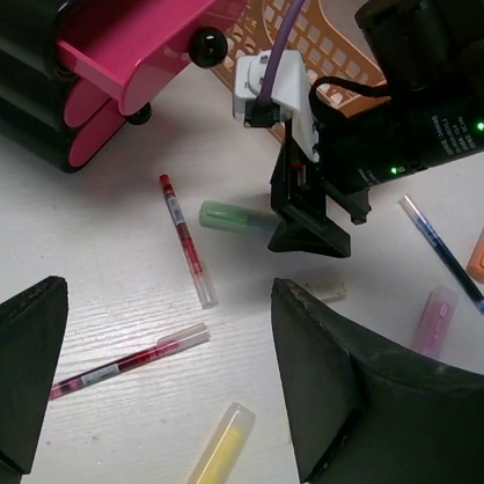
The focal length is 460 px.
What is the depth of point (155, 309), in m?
0.402
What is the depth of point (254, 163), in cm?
49.3
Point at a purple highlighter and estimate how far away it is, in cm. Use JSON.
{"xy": [438, 314], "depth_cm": 42.4}
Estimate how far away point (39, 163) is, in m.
0.455
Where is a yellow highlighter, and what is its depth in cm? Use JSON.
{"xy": [217, 463], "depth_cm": 34.4}
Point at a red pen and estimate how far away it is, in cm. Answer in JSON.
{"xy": [204, 285], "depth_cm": 41.5}
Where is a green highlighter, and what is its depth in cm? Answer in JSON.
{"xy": [219, 215], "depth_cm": 44.2}
